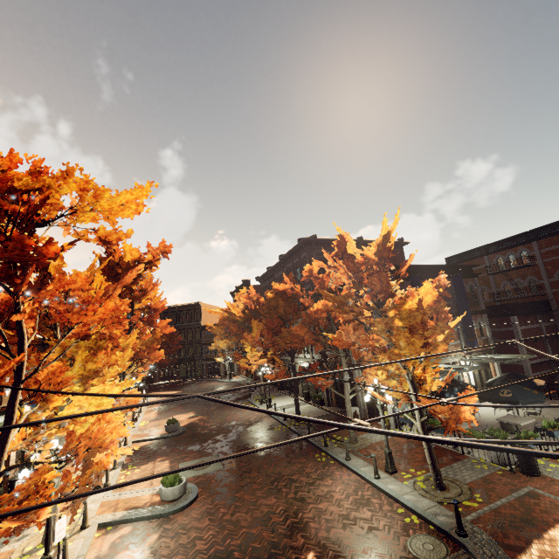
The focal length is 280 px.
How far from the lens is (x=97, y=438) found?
5328 mm

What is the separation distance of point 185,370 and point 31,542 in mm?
46054

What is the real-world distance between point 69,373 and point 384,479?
12.5 metres

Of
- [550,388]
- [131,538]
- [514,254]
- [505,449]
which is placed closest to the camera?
[505,449]

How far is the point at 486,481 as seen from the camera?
1026cm

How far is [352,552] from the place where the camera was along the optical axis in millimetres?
7805

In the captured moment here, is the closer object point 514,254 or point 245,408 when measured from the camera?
point 245,408

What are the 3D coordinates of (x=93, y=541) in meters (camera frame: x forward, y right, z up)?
(9.46, -6.31, -8.85)

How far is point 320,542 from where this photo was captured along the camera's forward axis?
27.2 feet

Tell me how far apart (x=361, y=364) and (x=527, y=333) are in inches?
521

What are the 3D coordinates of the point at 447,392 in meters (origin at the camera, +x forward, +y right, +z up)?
(14.08, 8.47, -5.70)

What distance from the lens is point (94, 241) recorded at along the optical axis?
7.28m

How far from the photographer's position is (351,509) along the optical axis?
31.7ft

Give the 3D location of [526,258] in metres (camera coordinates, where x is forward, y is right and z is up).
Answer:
(23.20, 20.48, 1.78)

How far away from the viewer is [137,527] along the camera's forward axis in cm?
991

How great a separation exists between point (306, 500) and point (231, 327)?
1929 cm

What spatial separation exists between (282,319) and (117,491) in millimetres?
13038

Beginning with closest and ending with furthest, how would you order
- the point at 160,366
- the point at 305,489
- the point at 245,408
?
the point at 245,408 < the point at 305,489 < the point at 160,366

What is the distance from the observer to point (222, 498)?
1123 centimetres

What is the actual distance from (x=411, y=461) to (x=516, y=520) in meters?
4.39

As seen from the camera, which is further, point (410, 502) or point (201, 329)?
point (201, 329)

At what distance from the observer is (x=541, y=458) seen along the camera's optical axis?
1140cm

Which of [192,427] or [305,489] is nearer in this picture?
[305,489]
